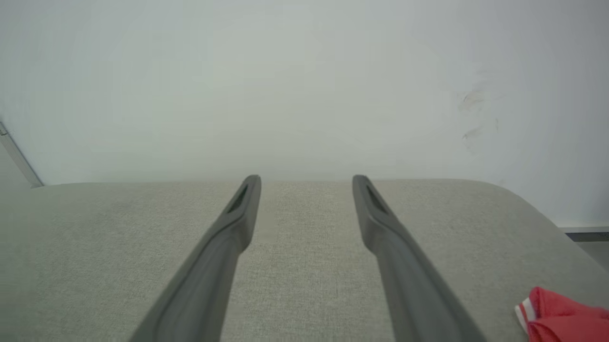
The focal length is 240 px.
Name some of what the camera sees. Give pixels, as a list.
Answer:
- garment (561, 318)

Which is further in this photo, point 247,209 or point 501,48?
point 501,48

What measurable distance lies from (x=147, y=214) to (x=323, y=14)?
0.505 metres

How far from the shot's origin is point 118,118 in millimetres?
649

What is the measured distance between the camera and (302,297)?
0.236m

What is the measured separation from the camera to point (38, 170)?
2.621 feet

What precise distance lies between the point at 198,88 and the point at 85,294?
47.5cm

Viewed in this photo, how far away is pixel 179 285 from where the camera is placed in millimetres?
61

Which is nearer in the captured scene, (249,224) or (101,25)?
(249,224)

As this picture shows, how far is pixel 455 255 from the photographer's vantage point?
0.271 m

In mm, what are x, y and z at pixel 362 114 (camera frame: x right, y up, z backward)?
(146, 131, -569)

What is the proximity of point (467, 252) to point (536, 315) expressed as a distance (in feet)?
0.312

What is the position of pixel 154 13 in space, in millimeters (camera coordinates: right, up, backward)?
(-331, 350, -513)

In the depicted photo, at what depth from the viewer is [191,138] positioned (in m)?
0.649

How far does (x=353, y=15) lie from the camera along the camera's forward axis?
0.476 metres

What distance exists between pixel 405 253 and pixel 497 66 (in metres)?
0.620

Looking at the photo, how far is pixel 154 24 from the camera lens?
525mm

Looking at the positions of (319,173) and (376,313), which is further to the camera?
(319,173)
